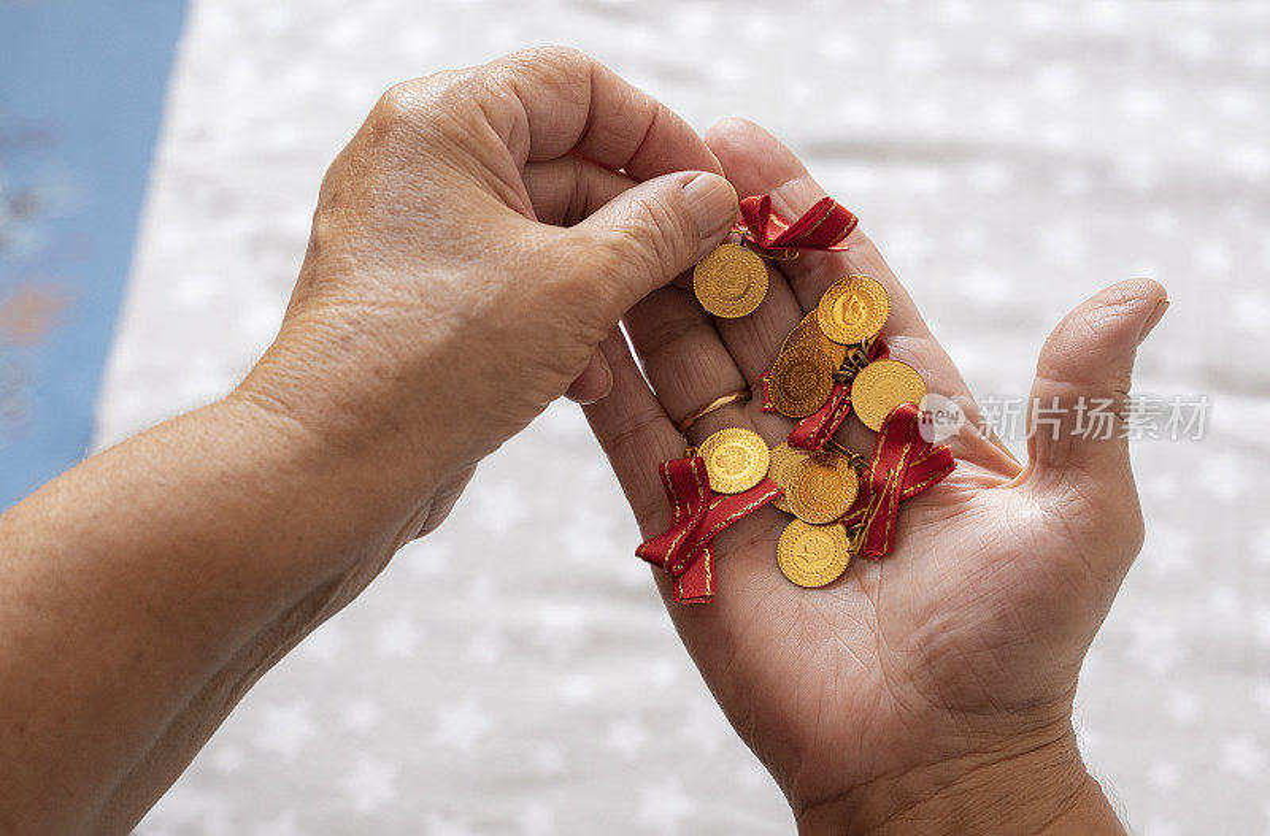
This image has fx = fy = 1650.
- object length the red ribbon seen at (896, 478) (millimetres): 37
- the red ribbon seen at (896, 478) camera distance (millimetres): 394
